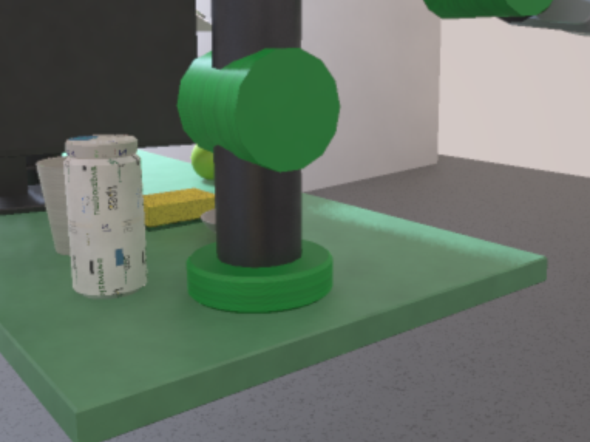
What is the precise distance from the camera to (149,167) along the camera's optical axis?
1.397m

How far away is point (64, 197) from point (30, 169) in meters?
0.468

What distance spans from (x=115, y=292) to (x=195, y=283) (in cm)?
8.1

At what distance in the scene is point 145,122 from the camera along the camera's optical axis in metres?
1.145

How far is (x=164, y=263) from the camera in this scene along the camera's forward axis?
2.572 feet

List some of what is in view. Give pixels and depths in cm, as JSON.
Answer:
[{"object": "jar", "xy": [105, 215], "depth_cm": 65.2}, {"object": "sponge", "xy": [176, 207], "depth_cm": 93.2}, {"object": "monitor", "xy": [0, 31], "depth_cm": 103.0}]

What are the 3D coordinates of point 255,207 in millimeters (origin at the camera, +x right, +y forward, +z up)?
(-36, 637, 12)

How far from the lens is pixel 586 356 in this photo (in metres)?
2.263

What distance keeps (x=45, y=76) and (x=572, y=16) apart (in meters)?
0.760

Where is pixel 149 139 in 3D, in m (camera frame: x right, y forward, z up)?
(-0.241, 1.153, 0.135)

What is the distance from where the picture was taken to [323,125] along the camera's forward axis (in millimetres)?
629

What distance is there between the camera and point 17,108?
1064 mm

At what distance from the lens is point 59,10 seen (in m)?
1.054

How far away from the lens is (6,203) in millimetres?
1049
